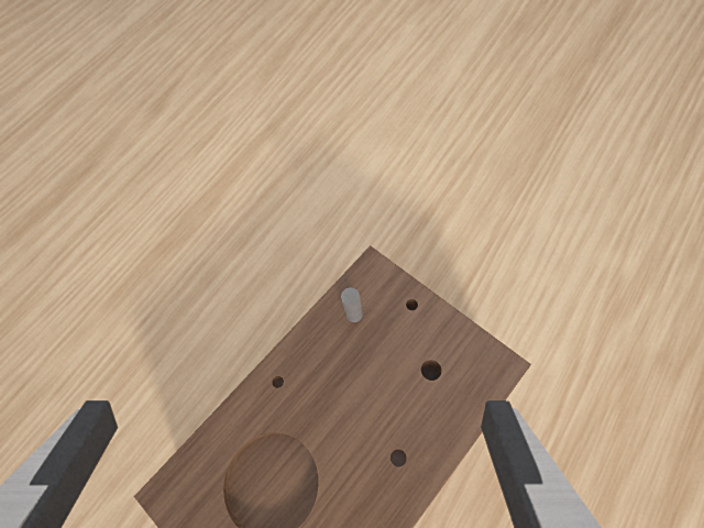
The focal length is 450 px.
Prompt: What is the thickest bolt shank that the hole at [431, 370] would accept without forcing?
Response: approx. 0.8 cm

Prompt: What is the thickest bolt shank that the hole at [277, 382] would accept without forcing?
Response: approx. 0.5 cm

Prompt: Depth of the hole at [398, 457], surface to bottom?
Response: approx. 0.4 cm

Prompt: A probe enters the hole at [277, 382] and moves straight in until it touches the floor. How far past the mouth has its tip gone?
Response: approx. 0.4 cm

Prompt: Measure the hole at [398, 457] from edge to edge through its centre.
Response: approx. 0.6 cm

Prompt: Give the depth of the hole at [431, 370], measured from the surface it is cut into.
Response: approx. 1.3 cm

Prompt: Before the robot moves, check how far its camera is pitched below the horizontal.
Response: approx. 65 deg

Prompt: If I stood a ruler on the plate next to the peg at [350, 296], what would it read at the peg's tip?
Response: approx. 2.2 cm

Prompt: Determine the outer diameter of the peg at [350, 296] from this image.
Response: approx. 0.7 cm

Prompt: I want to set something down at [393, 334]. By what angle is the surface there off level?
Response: approx. 0 deg

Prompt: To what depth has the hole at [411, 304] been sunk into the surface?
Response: approx. 1.0 cm

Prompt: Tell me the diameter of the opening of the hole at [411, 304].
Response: approx. 0.5 cm

